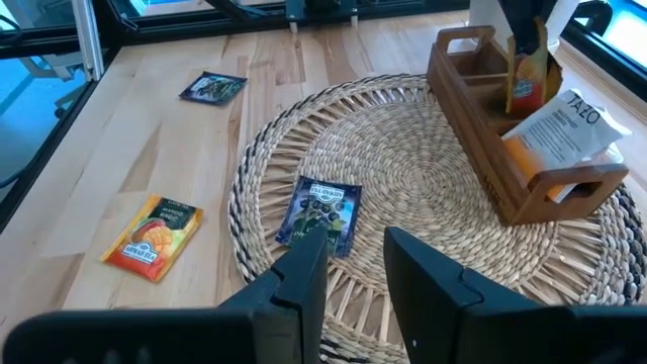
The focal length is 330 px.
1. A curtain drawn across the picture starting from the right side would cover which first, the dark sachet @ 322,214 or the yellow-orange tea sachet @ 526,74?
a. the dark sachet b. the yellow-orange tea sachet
b.
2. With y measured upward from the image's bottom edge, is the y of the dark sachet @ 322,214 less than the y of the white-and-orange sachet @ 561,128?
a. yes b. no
a.
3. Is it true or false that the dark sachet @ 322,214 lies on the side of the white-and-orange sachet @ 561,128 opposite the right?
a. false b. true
b.
